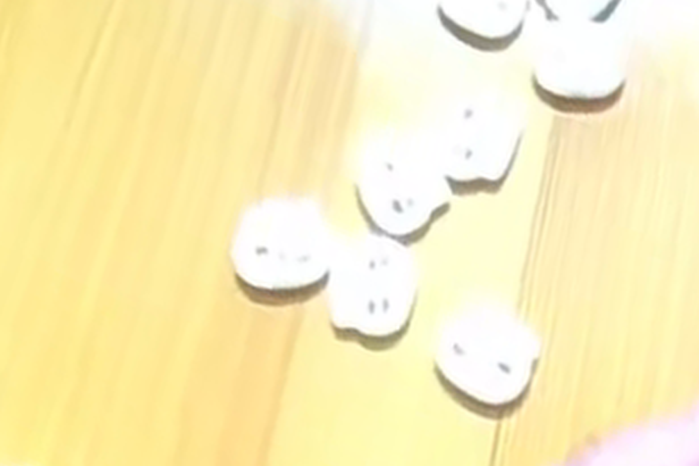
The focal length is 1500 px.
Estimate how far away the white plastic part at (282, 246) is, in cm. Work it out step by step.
Edge pixels: (230, 248), (335, 248)
True size ~ 2.4 cm
Size in the image = 335 - 230 = 105 px
Distance = focal length * true size / size in the image = 1500 * 2.4 / 105 = 34.3 cm
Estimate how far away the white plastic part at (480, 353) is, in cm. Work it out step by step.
Edge pixels: (487, 305), (487, 413)
True size ~ 2.4 cm
Size in the image = 413 - 305 = 108 px
Distance = focal length * true size / size in the image = 1500 * 2.4 / 108 = 33.3 cm
